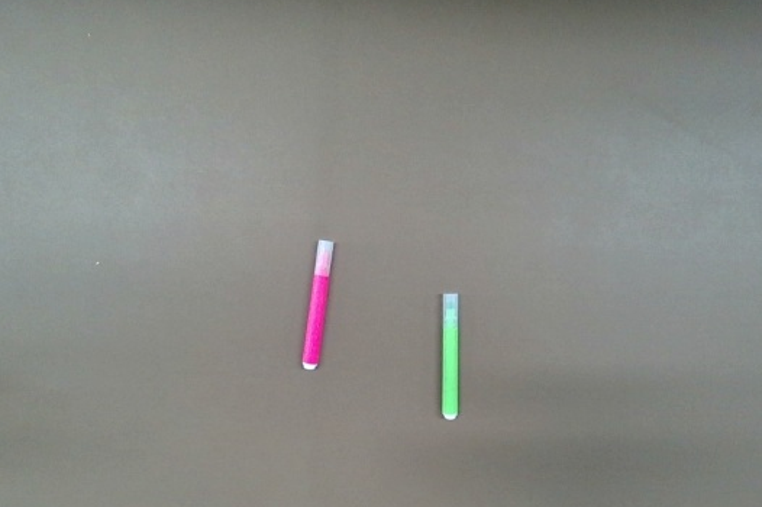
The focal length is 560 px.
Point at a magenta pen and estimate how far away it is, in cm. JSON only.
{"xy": [326, 248], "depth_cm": 57.0}
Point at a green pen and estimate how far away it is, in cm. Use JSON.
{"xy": [449, 317], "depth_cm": 57.9}
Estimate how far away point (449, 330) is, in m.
0.580
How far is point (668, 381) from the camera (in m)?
0.592
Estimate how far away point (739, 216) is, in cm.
57.0
